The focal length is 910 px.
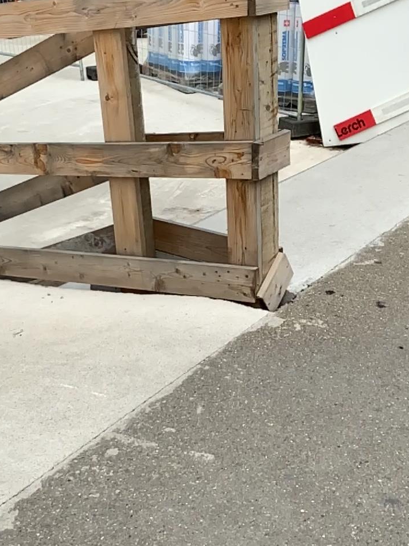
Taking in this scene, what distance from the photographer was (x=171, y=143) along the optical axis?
10.3 feet

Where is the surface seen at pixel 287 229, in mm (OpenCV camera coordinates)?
(349, -182, 3813)

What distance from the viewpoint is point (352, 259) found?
352 cm

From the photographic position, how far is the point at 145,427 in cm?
250

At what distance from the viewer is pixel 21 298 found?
3.56 meters

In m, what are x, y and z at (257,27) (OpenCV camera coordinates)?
(0.17, -0.77, 2.87)

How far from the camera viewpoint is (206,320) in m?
3.11

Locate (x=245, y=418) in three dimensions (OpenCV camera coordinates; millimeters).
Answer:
(112, 402, 2529)

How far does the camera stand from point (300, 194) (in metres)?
4.24

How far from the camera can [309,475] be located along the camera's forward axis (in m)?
2.30

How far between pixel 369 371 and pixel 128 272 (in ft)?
3.49

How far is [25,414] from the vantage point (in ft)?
8.50

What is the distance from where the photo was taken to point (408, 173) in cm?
453
